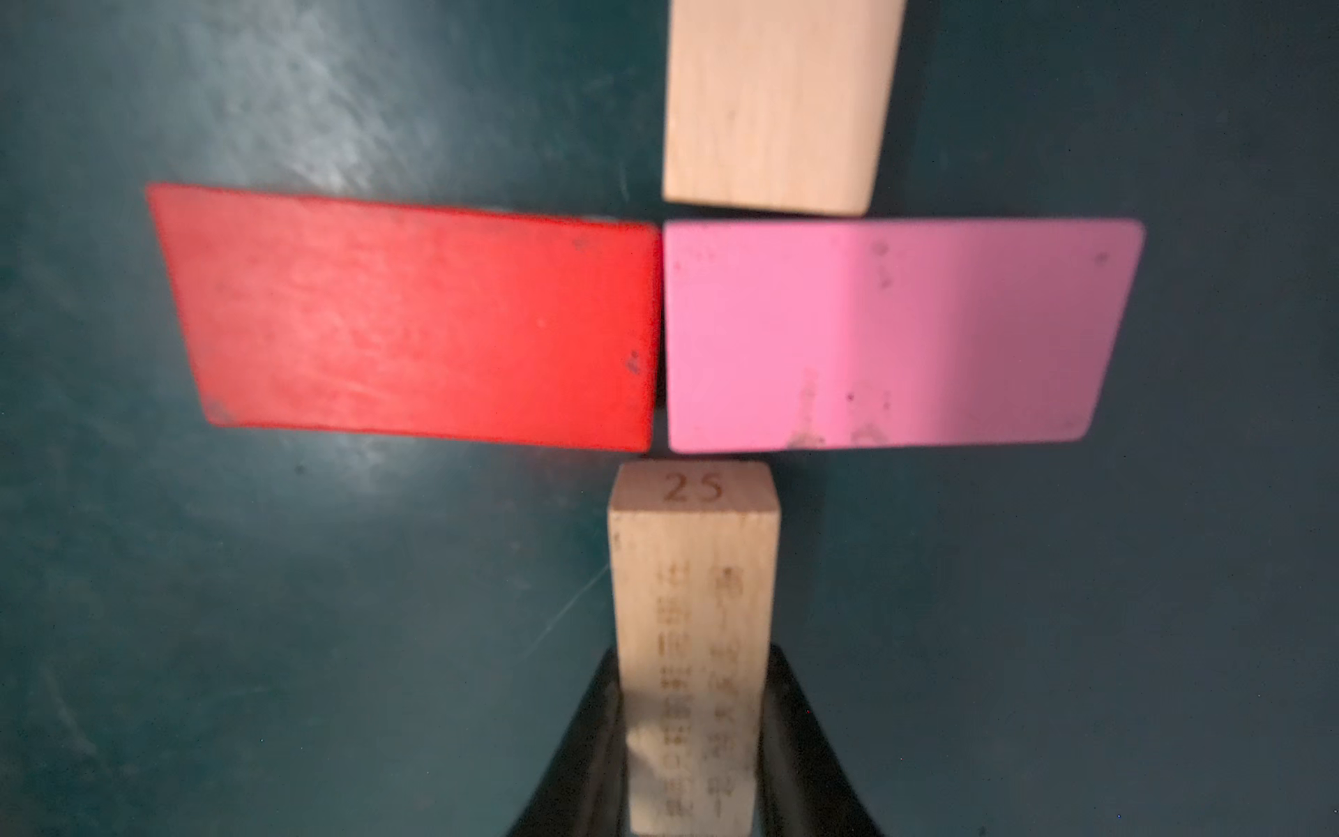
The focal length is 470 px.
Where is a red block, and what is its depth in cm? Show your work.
Pixel: (369, 318)
Opposite edges: (176, 303), (657, 342)
Span in the image = sqrt((657 - 176)^2 + (342 - 303)^2) = 483 px
Physical span ≈ 6.1 cm
Depth = focal length * physical span / span in the image = 470 * 6.1 / 483 = 5.9 cm
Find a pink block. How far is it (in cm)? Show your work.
Pixel: (848, 333)
Opposite edges: (666, 337), (1116, 334)
Span in the image = sqrt((1116 - 666)^2 + (337 - 334)^2) = 450 px
Physical span ≈ 6.5 cm
Depth = focal length * physical span / span in the image = 470 * 6.5 / 450 = 6.8 cm
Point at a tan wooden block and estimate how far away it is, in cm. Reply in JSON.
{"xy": [694, 515], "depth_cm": 6.8}
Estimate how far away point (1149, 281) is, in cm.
8.0
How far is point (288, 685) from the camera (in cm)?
9.9
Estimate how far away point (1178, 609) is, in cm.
10.7
